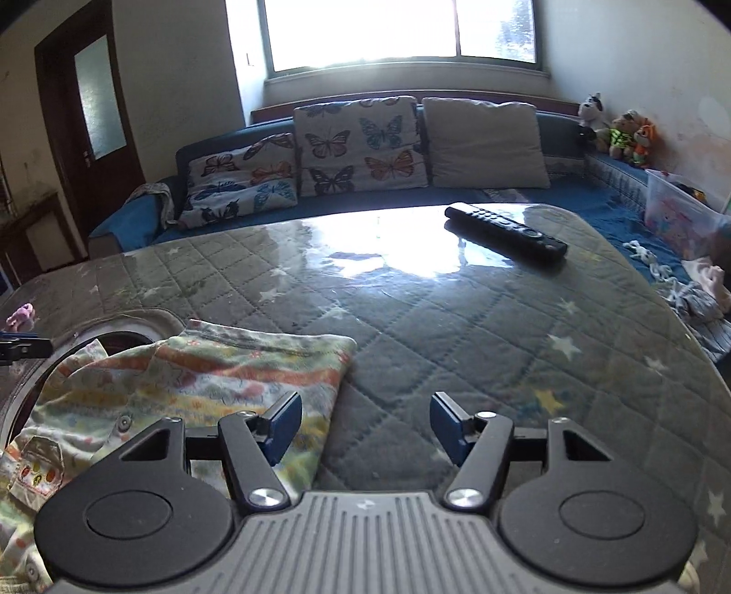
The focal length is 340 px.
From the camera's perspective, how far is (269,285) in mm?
339

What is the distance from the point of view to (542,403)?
7.71 inches

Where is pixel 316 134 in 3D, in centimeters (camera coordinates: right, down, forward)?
(-23.7, -87.5, 145.4)

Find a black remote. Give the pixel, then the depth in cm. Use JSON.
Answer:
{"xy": [505, 231], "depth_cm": 35.3}

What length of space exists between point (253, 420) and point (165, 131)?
2183mm

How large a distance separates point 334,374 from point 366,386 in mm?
25

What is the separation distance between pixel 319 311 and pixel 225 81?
188.1 centimetres

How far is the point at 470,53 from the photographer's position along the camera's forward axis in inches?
73.40

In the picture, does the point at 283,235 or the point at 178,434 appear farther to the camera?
the point at 283,235

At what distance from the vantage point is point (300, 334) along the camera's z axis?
0.899 feet

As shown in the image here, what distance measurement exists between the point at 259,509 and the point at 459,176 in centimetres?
164.8

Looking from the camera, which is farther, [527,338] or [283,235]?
[283,235]

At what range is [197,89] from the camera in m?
1.43

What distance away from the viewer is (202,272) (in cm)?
38.2

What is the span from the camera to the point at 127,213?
4.047ft

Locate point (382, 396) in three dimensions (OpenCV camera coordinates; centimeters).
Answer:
(1.1, 5.2, 21.8)

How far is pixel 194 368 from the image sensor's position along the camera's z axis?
0.805 ft

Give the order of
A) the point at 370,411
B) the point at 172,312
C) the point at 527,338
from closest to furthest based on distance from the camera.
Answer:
the point at 370,411 < the point at 527,338 < the point at 172,312
